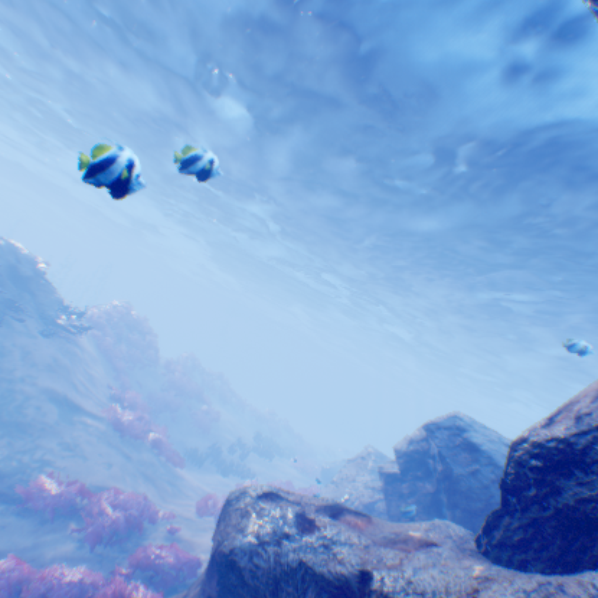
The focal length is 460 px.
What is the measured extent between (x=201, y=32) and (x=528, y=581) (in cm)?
1533

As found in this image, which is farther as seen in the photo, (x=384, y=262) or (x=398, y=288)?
(x=398, y=288)

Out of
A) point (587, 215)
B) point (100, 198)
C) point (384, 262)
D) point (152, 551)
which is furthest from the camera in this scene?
point (100, 198)

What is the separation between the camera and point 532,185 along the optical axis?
14107 mm

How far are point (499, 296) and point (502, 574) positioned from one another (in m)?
21.4

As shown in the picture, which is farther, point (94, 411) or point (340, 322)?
point (340, 322)

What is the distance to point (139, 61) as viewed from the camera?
17076mm

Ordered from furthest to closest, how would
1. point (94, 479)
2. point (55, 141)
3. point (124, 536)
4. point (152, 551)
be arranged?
point (55, 141)
point (94, 479)
point (124, 536)
point (152, 551)

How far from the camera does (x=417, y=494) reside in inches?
414

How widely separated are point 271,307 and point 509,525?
5865cm

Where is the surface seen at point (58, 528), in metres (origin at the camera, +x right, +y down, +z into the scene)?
(-5.24, 4.99, 9.86)

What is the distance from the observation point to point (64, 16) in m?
16.4

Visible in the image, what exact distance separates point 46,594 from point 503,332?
2739 cm

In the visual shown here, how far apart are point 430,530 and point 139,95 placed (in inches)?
789

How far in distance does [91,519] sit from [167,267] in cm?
6375

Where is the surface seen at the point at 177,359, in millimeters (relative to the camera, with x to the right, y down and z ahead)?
(-8366, 4195, 31565)

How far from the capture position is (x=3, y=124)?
3370cm

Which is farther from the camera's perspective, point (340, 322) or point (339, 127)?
point (340, 322)

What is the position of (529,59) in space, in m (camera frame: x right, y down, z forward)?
(4.97, -5.15, 10.12)

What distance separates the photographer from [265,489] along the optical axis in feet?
22.8

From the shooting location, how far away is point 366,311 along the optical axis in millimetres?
40278

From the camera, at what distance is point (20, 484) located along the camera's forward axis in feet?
32.9

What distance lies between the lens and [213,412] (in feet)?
86.6
